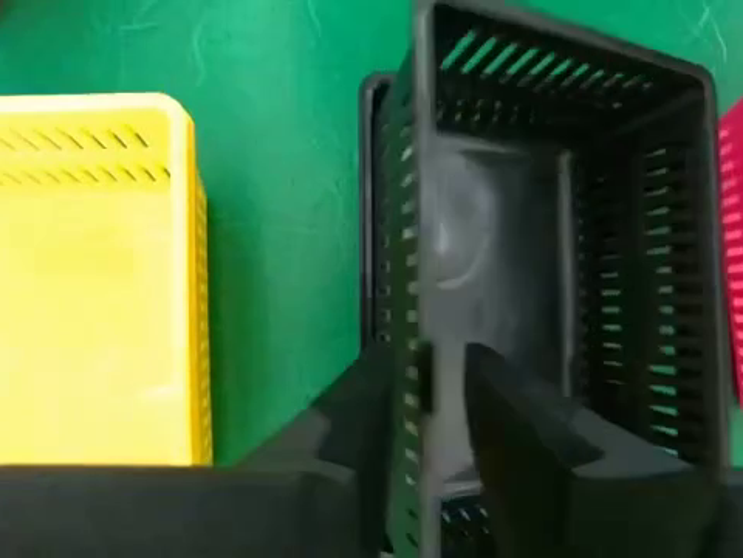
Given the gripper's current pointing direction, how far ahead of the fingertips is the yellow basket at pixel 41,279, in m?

0.08

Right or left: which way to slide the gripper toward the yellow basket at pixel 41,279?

left

